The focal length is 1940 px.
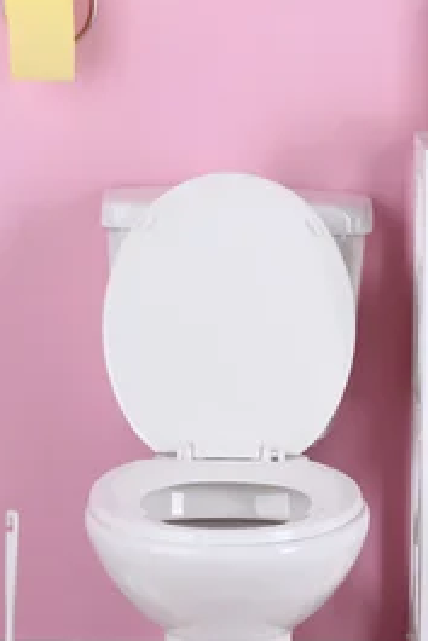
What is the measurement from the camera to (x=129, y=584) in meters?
2.68

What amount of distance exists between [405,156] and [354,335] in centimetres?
36

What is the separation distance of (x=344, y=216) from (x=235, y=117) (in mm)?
277

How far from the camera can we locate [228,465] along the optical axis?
2.92 m

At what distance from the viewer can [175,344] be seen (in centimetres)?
295

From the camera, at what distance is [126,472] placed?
114 inches

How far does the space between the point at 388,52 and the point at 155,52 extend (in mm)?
369

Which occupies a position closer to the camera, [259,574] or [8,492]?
[259,574]

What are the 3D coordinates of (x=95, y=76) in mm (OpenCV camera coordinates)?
(-188, -388, 3138)

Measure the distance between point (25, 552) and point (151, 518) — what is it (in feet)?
1.79

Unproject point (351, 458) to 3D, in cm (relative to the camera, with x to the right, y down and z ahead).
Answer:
(23, 23, 324)

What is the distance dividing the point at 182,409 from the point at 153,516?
18 cm

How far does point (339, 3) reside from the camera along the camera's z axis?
10.2 ft

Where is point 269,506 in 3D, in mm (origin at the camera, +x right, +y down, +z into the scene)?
(83, 278, 2899)

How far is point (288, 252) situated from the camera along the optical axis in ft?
9.59

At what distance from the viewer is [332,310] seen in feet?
9.63

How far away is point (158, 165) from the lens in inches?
124

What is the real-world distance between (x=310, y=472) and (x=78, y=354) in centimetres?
53

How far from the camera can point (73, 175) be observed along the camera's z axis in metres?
3.17

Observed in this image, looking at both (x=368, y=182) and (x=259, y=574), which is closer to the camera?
(x=259, y=574)
